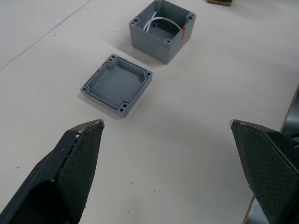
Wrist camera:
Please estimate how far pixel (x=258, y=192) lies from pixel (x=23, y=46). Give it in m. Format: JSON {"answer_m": 0.384}
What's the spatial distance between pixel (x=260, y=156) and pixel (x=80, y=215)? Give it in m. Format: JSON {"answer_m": 0.076}
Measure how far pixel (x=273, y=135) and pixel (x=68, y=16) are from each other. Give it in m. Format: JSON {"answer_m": 0.393}
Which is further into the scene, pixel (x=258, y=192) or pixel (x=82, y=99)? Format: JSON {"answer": "pixel (x=82, y=99)"}
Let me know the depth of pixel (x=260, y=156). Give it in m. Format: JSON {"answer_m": 0.074}
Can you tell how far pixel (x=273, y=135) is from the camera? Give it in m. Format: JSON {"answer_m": 0.072}
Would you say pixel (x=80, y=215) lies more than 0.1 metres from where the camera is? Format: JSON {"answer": false}
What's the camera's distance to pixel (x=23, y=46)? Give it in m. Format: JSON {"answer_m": 0.314}
